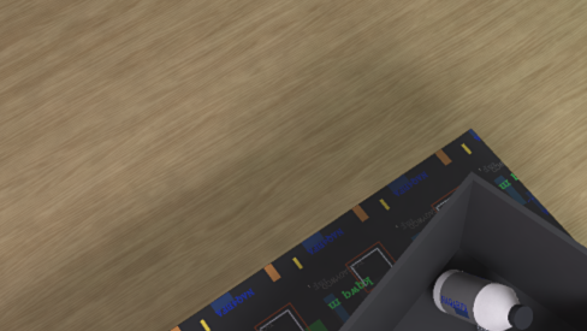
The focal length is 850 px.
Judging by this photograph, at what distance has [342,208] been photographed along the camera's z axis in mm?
1996

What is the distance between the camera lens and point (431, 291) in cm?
121.2

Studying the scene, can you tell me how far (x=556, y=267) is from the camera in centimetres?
106.8

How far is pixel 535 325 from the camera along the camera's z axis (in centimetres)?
117.3

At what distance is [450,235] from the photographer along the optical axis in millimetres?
1135

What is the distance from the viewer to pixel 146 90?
220.7cm

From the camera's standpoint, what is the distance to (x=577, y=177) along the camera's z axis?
1.975 metres

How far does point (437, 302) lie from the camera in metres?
1.159

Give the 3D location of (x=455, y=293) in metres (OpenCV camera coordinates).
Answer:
(0.215, 0.170, 1.118)

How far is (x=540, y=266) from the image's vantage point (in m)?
1.097
